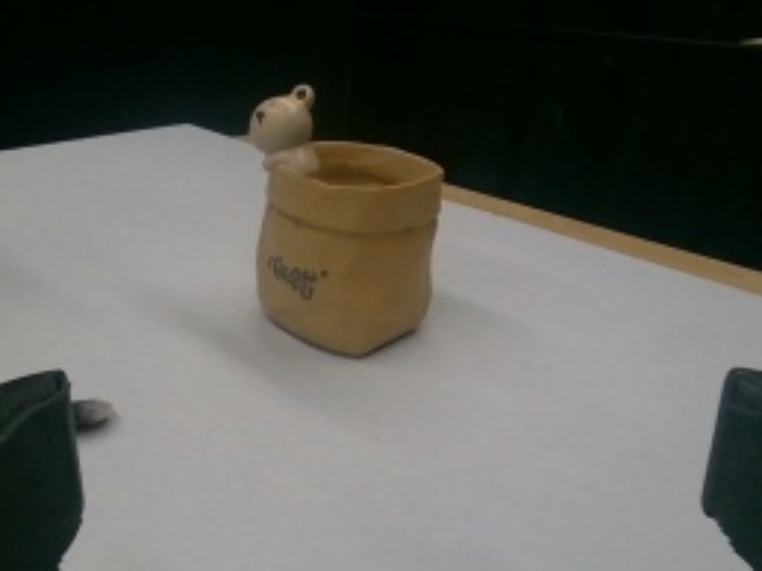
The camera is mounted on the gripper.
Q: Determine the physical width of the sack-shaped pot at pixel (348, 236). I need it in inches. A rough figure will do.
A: 3 in
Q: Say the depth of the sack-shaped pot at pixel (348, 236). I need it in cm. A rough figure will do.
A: 26 cm
